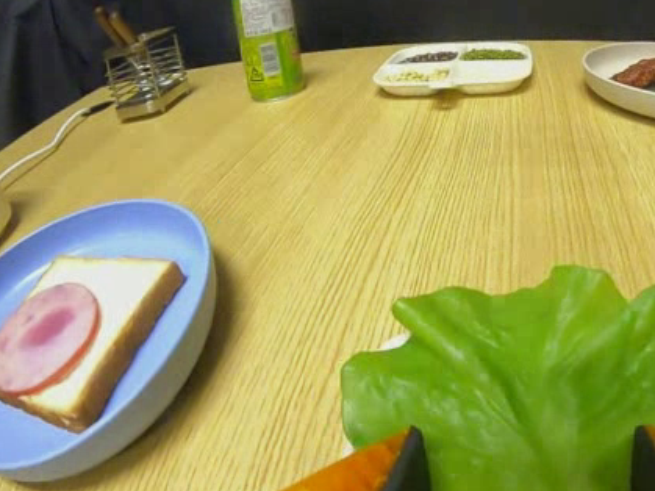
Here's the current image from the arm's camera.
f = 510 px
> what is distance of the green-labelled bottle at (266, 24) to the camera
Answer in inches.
about 19.8 inches
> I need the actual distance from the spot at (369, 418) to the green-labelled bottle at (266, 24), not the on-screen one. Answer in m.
about 0.484 metres
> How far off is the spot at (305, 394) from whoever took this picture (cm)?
about 20.7 centimetres
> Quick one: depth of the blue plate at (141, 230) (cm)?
about 32.0 centimetres
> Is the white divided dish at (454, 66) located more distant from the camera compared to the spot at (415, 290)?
yes
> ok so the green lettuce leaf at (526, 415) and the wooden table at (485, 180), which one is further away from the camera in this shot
the wooden table
